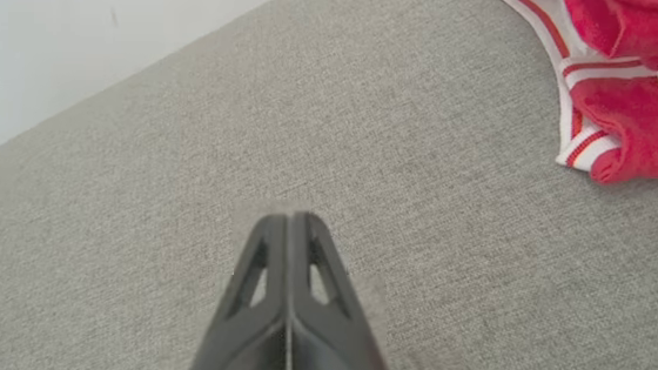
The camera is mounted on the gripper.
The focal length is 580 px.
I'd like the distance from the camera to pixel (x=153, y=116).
Roughly 36.2cm from the viewpoint.
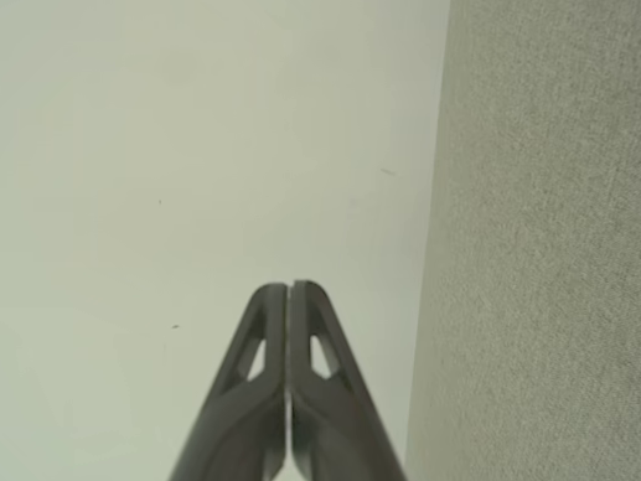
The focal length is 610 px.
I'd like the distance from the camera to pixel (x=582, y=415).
Roughly 24.5cm from the viewpoint.
